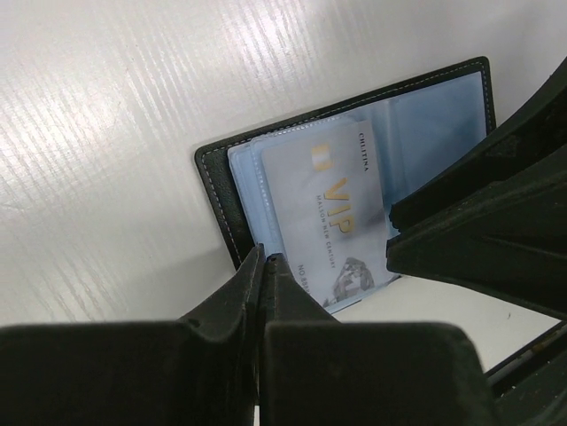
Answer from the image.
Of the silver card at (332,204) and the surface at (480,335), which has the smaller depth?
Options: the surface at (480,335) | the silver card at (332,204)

the silver card at (332,204)

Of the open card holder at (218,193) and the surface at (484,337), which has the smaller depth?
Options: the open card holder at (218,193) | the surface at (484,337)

the open card holder at (218,193)

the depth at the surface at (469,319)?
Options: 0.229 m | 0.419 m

0.229 m

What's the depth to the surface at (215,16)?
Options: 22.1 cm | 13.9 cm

13.9 cm

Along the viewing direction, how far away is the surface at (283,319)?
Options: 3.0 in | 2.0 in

3.0 in

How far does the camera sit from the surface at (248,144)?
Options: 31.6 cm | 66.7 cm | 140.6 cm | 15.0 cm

15.0 cm

